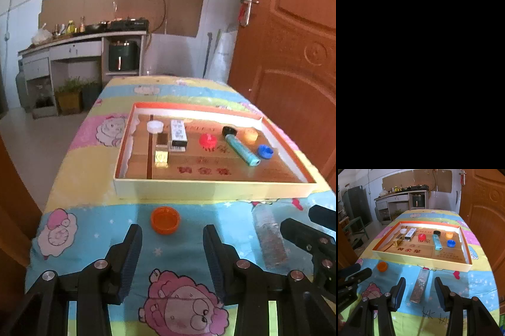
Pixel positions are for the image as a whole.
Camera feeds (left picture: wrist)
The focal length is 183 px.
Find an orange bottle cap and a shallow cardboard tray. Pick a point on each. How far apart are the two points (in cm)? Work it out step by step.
Orange bottle cap: pixel (165, 219), depth ≈ 19.2 cm
Shallow cardboard tray: pixel (207, 188), depth ≈ 20.7 cm
Offset across the image ≈ 5.7 cm
Depth offset = 20.7 − 19.2 = 1.5 cm
Straight-line distance = √(offset across the image² + depth offset²) = √(5.7² + 1.5²) = 5.9 cm
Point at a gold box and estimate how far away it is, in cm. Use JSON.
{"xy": [161, 154], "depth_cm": 25.2}
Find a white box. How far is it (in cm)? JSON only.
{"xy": [178, 133], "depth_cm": 30.8}
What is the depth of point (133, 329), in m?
0.114
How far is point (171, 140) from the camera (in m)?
0.308
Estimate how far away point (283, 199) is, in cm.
24.2
